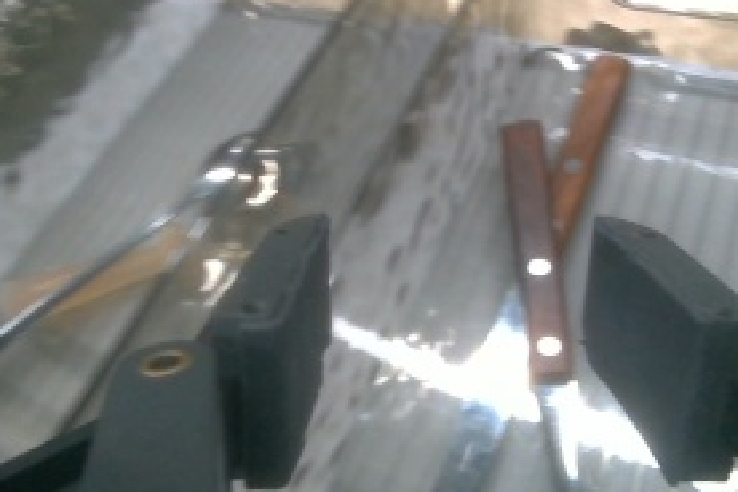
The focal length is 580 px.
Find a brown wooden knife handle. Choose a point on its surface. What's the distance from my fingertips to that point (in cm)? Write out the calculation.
Where the fingertips would meet: at (452, 253), depth ≈ 11.2 cm
Brown wooden knife handle: at (522, 135), depth ≈ 22.4 cm
Forward = object depth - fingertip depth = 22.4 - 11.2 = 11.2 cm
Right of the fingertips ≈ 3.6 cm
Down from the fingertips ≈ -3.9 cm
Total distance = sqrt(forward^2 + right^2 + down^2) = sqrt(11.2^2 + 3.6^2 + (-3.9)^2) = 12.4 cm
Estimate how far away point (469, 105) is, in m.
0.220
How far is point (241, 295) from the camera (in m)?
0.077
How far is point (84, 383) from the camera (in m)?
0.232
